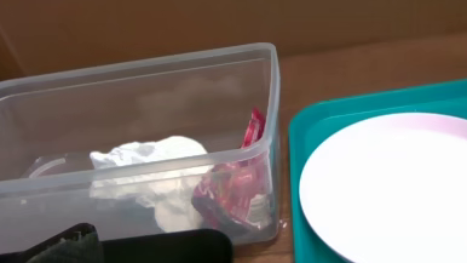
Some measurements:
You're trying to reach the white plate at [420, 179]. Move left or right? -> For alignment with the white plate at [420, 179], the direction of travel is right.
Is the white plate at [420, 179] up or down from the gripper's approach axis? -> To aim directly at the white plate at [420, 179], the end effector must shift, in its own frame, down.
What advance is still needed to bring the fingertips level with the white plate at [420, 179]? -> Counting only the direction the gripper points, the white plate at [420, 179] is ahead of the jaw tips by 19.9 centimeters.
